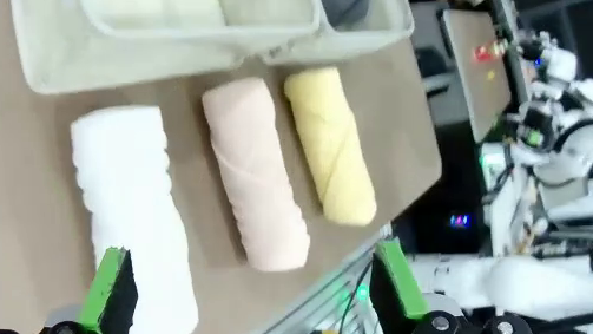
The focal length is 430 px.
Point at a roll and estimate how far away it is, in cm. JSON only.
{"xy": [324, 118], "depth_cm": 55.3}
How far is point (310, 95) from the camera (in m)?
0.555
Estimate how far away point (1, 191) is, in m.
0.315
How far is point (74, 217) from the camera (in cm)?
35.9
